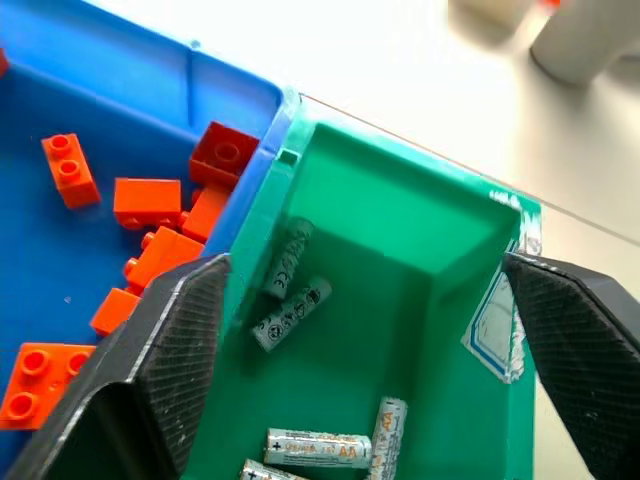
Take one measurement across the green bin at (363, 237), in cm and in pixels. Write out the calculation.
Actual span ≈ 14.2 cm
Opposite edges: (358, 433), (366, 125)
Span in the image = √((366 − 358)² + (433 − 125)²) = 308 px
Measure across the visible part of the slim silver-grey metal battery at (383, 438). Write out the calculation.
Actual span ≈ 1.2 cm
Opposite edges: (373, 437), (400, 442)
Span in the image = √((400 − 373)² + (442 − 437)²) = 27 px
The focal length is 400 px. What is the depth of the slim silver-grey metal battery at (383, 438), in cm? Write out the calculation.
Depth = focal length × actual span / span in the image = 400 × 1.2 / 27 = 17.8 cm
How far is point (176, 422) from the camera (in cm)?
6.5
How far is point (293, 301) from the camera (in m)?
0.197
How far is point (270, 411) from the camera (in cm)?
18.0
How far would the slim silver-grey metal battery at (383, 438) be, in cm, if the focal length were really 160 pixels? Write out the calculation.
Depth = focal length × actual span / span in the image = 160 × 1.2 / 27 = 7.1 cm
